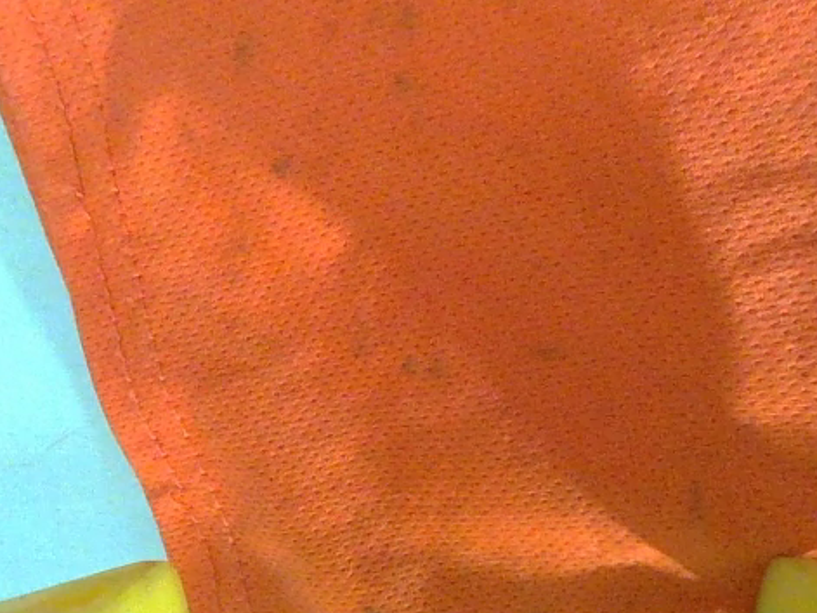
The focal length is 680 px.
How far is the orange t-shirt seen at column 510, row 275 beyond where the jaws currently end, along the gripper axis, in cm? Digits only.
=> 2
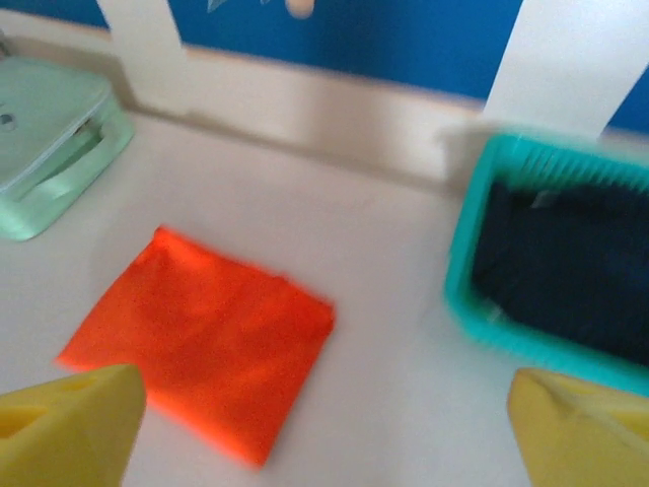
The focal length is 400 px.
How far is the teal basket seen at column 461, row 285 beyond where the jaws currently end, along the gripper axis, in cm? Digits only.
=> 25
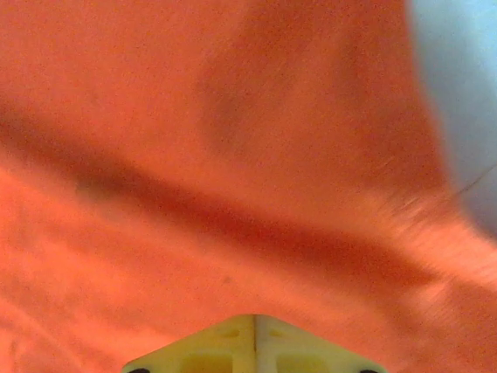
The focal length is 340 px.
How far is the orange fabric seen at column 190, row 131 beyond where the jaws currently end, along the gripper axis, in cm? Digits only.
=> 6
